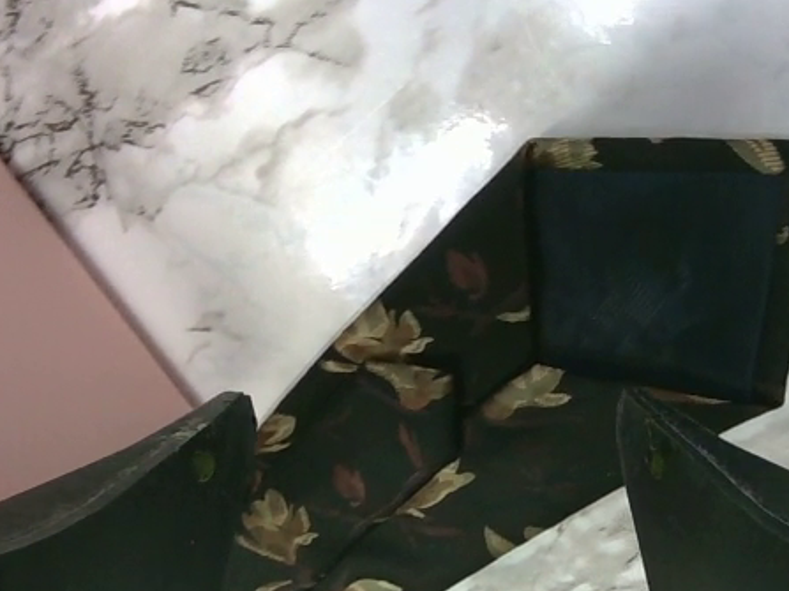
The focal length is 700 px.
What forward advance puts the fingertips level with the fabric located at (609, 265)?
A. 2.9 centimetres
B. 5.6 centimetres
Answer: A. 2.9 centimetres
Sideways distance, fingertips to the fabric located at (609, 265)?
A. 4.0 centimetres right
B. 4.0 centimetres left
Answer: A. 4.0 centimetres right
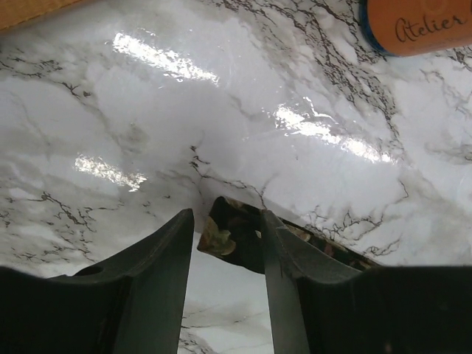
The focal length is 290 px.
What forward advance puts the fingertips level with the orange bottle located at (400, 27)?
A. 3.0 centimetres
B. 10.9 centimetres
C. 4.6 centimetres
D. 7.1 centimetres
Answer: D. 7.1 centimetres
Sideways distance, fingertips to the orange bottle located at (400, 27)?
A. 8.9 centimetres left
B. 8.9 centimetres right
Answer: B. 8.9 centimetres right
